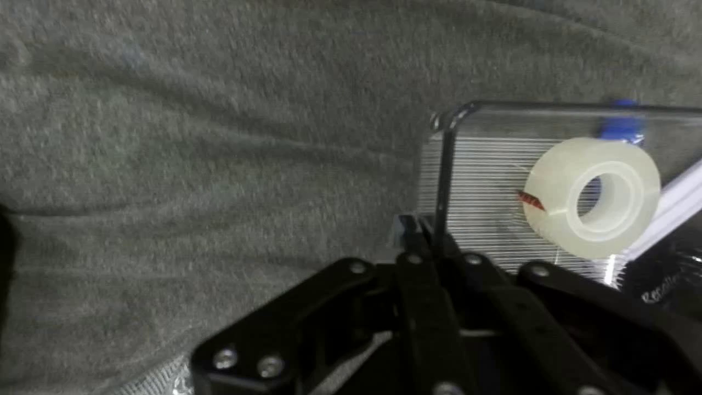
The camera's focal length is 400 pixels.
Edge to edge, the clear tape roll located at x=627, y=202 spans 2.5 in.
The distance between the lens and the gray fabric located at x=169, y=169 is 8.9 in.
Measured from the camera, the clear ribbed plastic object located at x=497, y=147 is 8.0 in away.
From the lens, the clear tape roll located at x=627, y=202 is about 7.9 in away.
